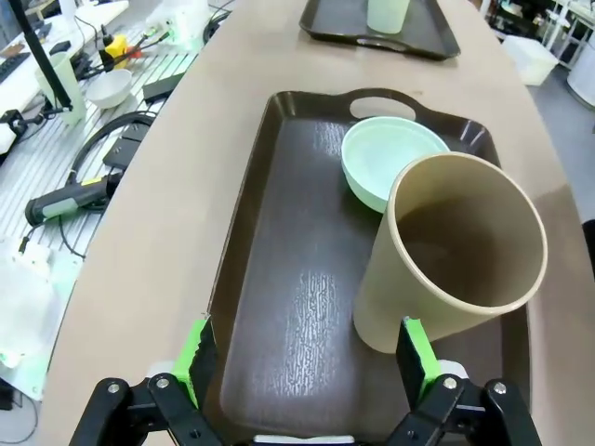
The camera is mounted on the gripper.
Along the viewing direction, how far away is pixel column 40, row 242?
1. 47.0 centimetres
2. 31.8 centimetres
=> 1
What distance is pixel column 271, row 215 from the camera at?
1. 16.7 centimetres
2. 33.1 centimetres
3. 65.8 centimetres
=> 2
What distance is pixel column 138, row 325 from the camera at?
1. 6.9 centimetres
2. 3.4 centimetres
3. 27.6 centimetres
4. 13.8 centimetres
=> 3
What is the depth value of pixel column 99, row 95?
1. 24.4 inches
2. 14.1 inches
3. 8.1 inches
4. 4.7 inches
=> 1
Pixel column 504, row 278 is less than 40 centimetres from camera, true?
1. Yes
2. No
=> 1
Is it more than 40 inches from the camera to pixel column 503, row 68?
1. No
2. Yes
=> 1
